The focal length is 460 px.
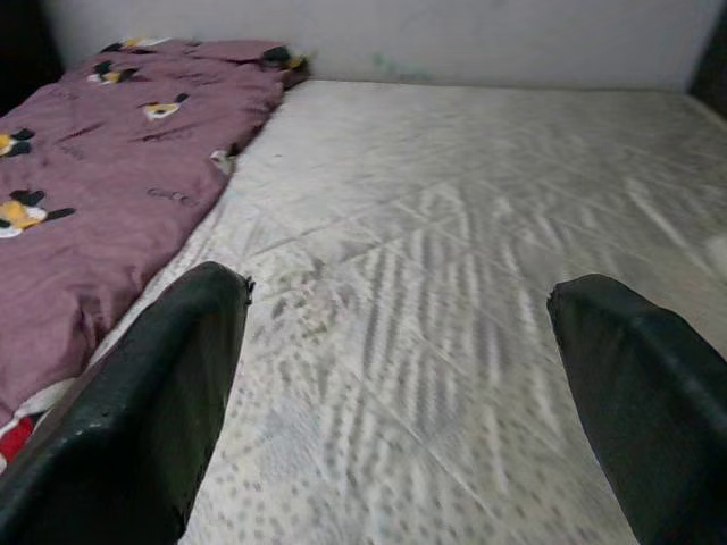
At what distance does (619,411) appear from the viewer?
0.078 meters

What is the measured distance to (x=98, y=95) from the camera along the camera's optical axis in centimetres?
114.6

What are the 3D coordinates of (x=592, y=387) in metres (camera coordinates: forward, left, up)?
(0.087, -0.043, -0.023)

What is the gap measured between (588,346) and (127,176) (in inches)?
36.57

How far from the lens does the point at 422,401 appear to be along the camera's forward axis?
1.676ft

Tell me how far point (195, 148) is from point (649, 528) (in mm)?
980

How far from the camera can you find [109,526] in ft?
0.184

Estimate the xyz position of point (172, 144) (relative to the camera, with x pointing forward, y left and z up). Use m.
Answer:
(0.944, 0.400, 0.255)

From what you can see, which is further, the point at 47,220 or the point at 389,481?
the point at 47,220

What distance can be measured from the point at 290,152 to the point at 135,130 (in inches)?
13.67

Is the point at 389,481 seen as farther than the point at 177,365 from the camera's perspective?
Yes

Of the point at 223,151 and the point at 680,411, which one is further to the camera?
the point at 223,151

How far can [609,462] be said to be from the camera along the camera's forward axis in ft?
0.270

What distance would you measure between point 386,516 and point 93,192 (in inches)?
28.94

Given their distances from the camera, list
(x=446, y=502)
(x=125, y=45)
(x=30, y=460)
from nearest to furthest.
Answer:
(x=30, y=460) < (x=446, y=502) < (x=125, y=45)

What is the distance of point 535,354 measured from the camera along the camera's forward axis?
1.849ft

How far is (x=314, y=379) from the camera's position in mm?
532

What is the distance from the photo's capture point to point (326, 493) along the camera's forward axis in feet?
1.421

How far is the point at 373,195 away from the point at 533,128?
19.07 inches

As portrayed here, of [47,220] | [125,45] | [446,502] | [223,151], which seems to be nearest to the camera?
[446,502]

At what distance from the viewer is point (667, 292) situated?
653 mm

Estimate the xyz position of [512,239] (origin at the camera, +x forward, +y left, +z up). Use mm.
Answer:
(745, -236, 48)

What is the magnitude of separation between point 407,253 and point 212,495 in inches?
16.64
